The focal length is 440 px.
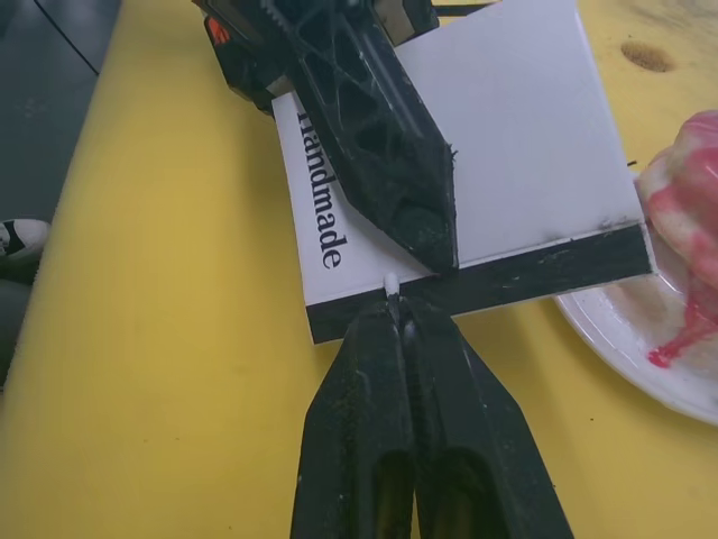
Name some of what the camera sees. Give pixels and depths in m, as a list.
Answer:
- match (390, 285): 0.108 m
- black striking strip (537, 276): 0.101 m

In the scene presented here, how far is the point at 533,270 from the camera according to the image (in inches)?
3.98

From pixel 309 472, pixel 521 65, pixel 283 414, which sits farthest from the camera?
pixel 283 414

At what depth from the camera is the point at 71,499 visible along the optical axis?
0.354 feet

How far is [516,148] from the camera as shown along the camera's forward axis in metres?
0.107

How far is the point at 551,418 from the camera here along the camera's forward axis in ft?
0.472

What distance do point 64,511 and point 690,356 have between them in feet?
0.609

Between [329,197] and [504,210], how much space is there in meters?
0.046

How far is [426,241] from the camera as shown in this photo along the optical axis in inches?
4.18

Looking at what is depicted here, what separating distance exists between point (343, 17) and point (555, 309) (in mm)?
126

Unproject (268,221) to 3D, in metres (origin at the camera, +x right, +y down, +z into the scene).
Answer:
(-0.034, -0.016, 0.164)

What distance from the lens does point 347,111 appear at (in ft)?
0.364

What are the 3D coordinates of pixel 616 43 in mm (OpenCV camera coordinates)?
(187, -162, 318)

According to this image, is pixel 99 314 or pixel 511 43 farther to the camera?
pixel 99 314

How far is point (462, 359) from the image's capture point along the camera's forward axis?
7.3 centimetres

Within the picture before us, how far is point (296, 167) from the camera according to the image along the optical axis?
12.5 centimetres

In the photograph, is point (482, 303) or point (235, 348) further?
point (235, 348)
